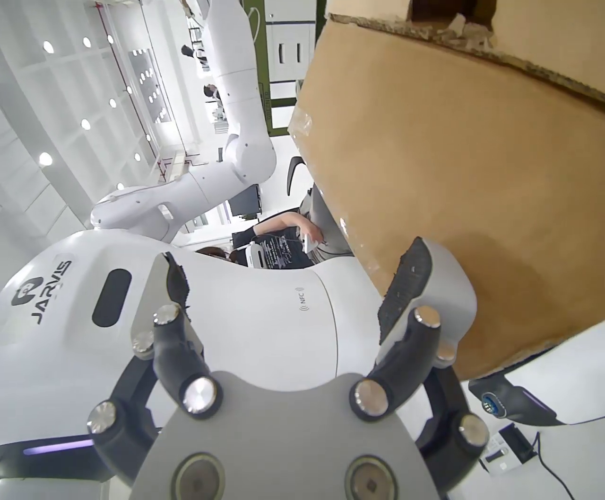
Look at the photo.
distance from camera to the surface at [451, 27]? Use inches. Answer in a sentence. Looking through the camera, the surface at [451, 27] is about 4.3 inches away.
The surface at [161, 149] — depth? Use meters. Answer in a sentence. The camera is separated from the surface at [161, 149] by 6.128 meters.
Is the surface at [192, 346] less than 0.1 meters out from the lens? Yep.
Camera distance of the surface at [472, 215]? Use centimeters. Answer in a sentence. From where the picture was taken, the surface at [472, 215] is about 11.1 centimeters away.
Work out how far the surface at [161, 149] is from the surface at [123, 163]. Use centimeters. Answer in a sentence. As the crow flies, the surface at [161, 149] to the surface at [123, 163] is 125.2 centimeters.
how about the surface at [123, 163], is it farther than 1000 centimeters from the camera Nope.
